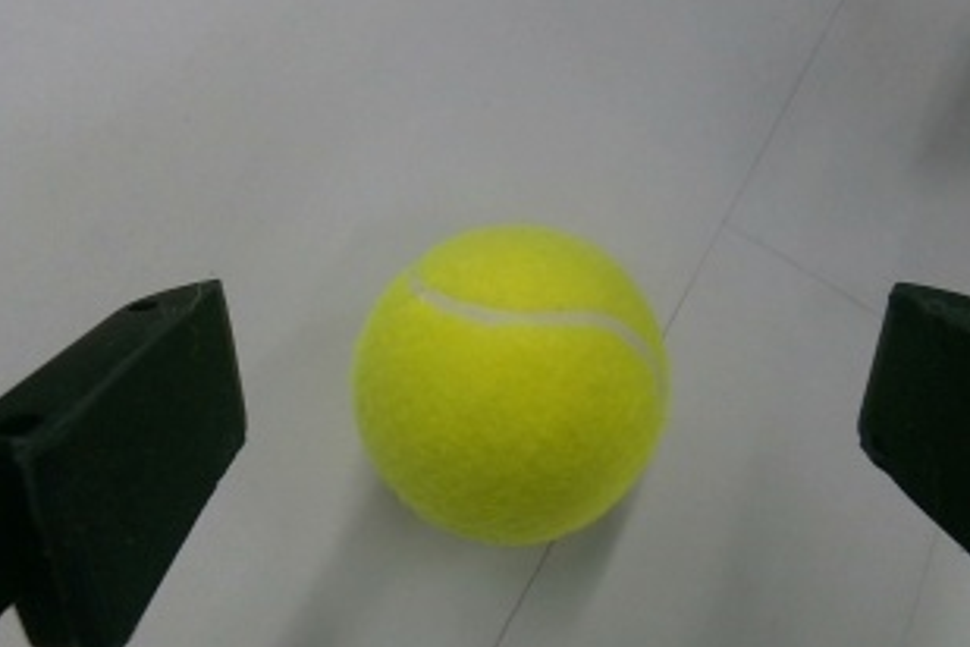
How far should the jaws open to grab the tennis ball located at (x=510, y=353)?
61mm

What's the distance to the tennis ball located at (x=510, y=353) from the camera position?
115mm

